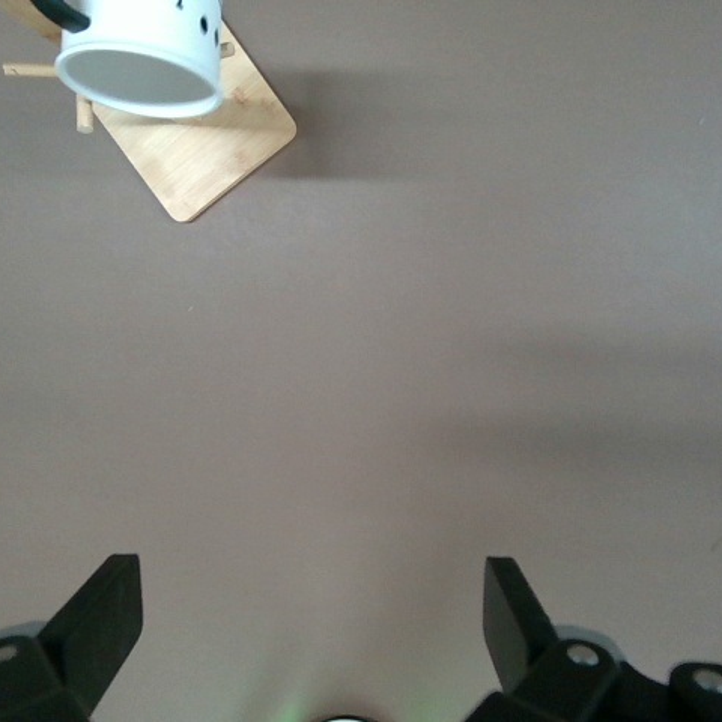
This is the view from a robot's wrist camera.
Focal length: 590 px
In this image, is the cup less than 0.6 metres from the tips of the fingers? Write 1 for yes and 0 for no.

1

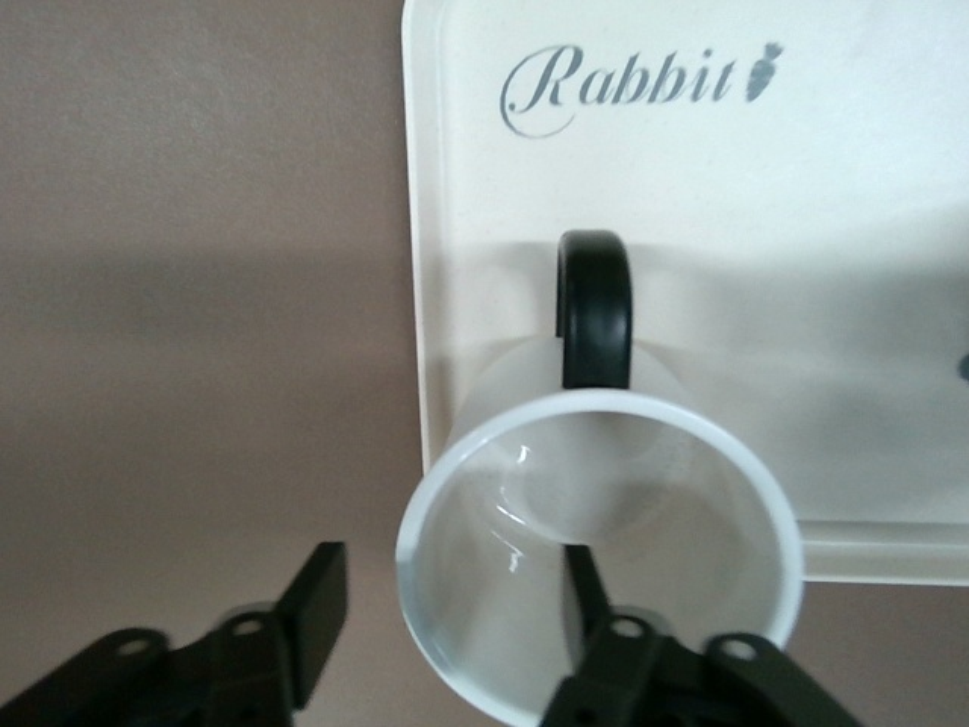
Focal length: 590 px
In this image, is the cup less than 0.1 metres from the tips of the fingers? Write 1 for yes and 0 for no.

1

